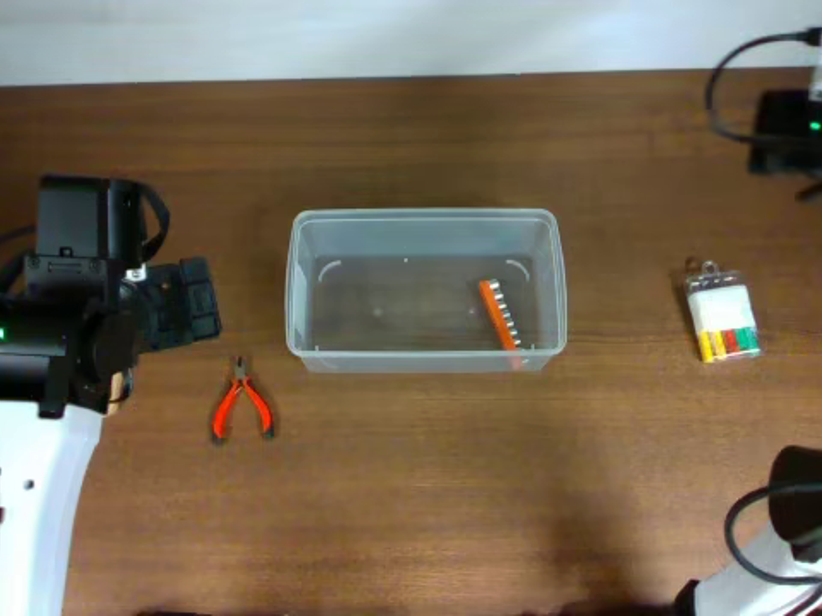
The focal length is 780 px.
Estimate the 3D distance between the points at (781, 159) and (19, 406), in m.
0.573
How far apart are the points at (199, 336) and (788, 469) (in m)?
0.444
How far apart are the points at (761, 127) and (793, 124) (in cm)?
2.9
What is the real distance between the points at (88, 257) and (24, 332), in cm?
7.1
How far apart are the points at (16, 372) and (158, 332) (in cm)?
19.4
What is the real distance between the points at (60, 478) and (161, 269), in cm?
22.1
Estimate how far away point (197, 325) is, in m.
0.632
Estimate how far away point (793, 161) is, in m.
0.625
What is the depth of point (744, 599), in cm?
60.6
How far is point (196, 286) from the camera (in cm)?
62.9
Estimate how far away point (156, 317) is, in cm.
60.1
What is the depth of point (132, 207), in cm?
50.6
